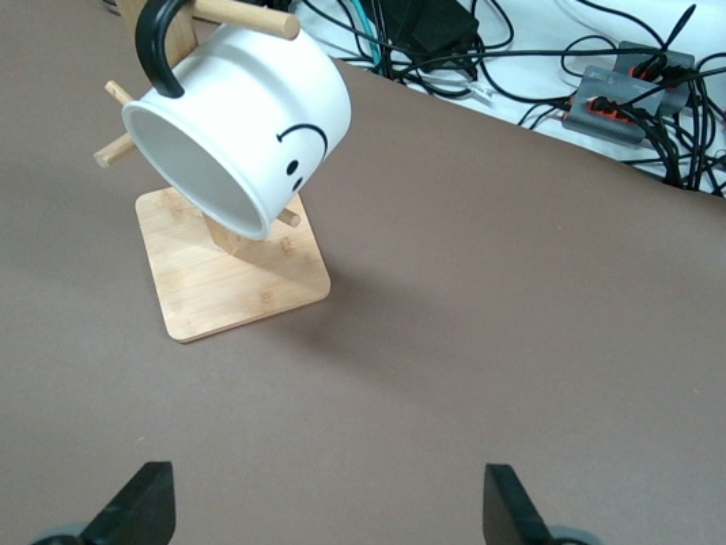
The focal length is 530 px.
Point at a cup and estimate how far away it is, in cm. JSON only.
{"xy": [238, 124], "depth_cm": 24.4}
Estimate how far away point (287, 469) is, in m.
0.465
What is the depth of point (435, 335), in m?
0.518
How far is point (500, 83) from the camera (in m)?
0.637
